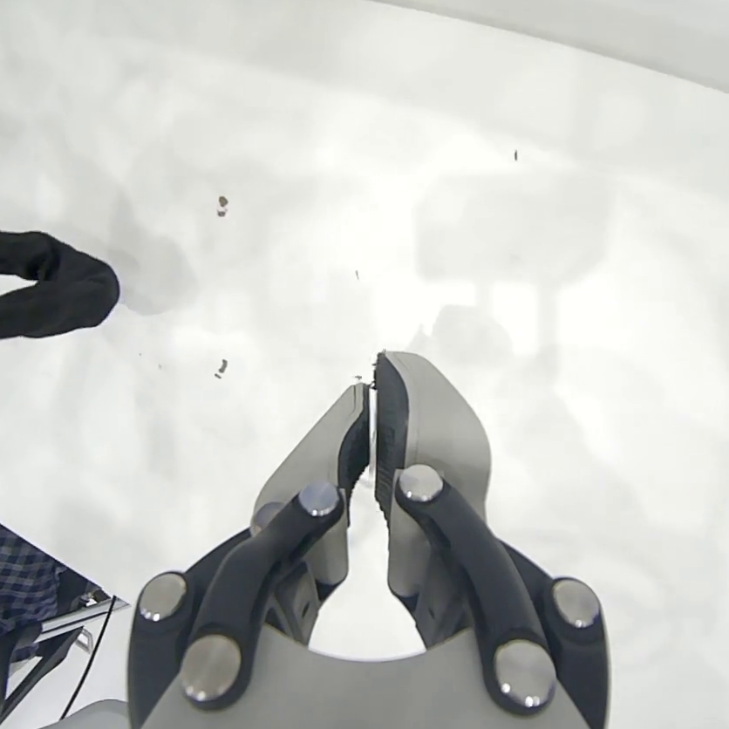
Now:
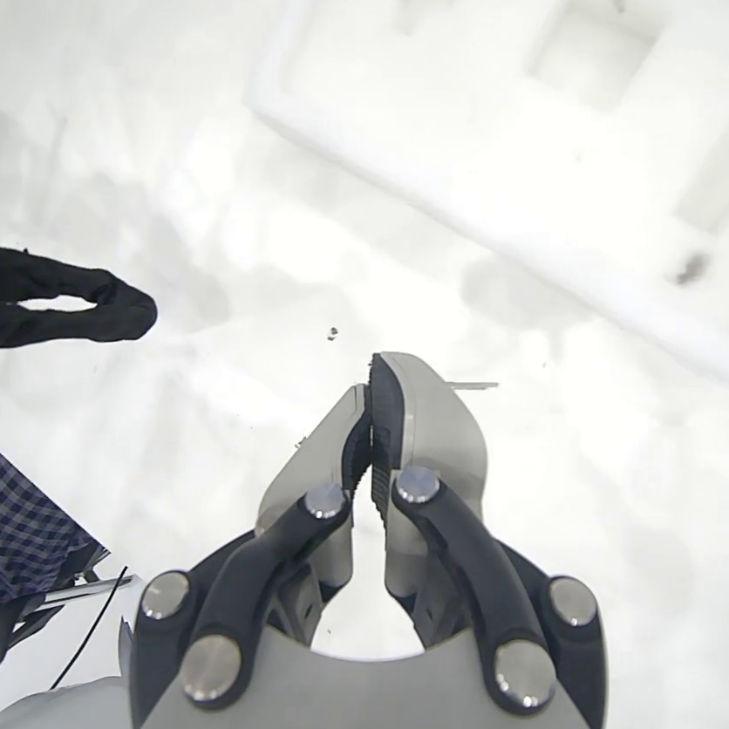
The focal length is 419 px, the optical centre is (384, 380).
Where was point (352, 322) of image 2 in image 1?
[241, 182]
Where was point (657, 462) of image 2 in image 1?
[709, 267]
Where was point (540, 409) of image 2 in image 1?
[521, 232]
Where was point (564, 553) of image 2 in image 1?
[597, 436]
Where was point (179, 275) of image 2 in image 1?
[33, 196]
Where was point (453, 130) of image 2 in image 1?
out of view
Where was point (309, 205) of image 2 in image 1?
[154, 40]
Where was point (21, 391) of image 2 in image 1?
out of view
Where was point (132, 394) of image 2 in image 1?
[25, 365]
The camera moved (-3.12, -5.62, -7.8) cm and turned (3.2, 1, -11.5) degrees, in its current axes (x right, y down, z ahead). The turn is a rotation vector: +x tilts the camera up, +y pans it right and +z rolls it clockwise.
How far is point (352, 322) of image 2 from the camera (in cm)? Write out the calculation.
Match in image 1: (241, 182)
Lens distortion: small
Corrected for the turn = (241, 182) rotated by (-3.2, -1, 11.5) degrees = (276, 184)
Shift in y = 184 - 322 = -138 px
Pixels from centre = 184 - 380 = -196 px
Depth = (focal length * move down - pixels from centre * move ahead) / shift = (419 * (-5.62) - (-196) * (-7.8)) / (-138) = (-2354.78 - 1528.8) / (-138) = -3883.58 / (-138) = 28.1 cm
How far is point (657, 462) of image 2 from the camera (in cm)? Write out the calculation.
Match in image 1: (709, 267)
Lens distortion: too large to triangulate
Estimated depth: about 23.3 cm
